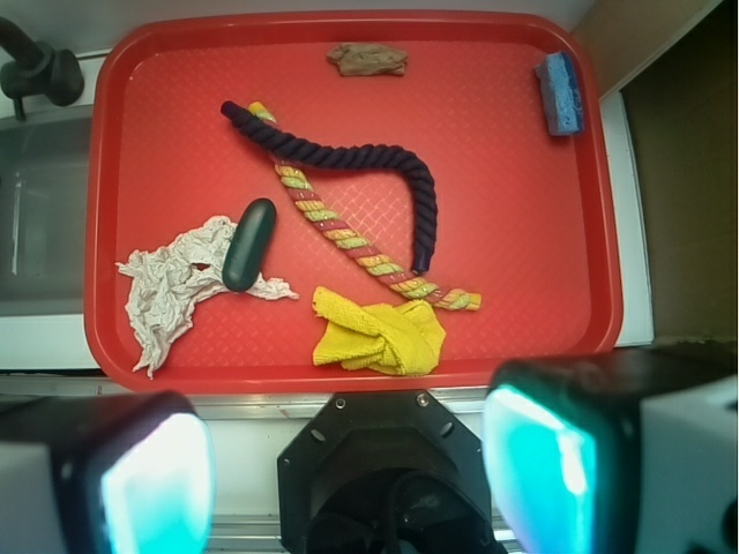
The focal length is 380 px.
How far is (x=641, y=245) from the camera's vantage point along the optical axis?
0.310 m

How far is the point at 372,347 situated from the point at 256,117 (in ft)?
0.624

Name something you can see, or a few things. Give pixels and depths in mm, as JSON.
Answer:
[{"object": "sponge", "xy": [559, 92], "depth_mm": 287}, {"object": "tray", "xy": [508, 231], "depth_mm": 305}]

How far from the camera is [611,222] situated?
11.55 inches

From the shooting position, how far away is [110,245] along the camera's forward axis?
0.297 meters

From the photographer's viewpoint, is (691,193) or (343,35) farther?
(343,35)

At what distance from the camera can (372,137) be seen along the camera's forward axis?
12.19 inches

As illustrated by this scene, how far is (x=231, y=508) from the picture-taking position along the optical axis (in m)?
0.283

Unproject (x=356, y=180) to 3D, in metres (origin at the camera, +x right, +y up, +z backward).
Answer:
(0.004, 0.081, -0.304)

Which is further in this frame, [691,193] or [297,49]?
[297,49]

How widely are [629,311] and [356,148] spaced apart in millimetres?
261

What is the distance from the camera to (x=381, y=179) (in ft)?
1.000

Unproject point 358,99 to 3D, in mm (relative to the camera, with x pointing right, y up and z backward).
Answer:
(6, 152, -313)

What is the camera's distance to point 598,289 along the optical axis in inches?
11.67

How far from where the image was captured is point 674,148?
273mm

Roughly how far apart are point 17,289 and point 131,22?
0.810ft

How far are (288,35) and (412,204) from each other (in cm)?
17.9
